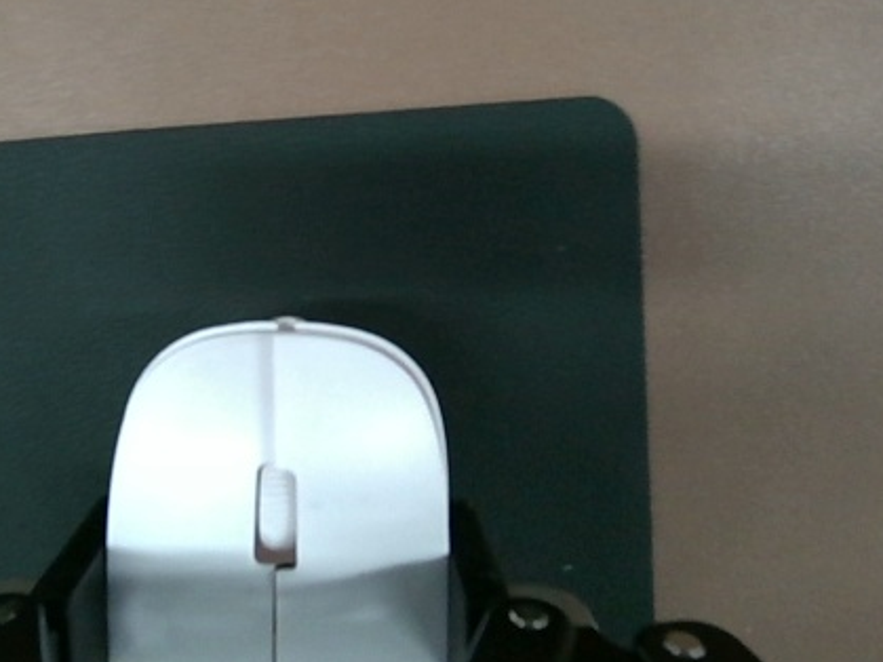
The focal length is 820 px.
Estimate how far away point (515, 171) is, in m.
0.180
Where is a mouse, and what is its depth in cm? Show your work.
Pixel: (279, 526)
Opposite edges: (106, 537), (447, 537)
Span in the image = 447 - 106 = 341 px
Real span ≈ 5.5 cm
Distance = focal length × real span / span in the image = 820 × 5.5 / 341 = 13.2 cm
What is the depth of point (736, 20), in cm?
17.9
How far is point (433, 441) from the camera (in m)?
0.133
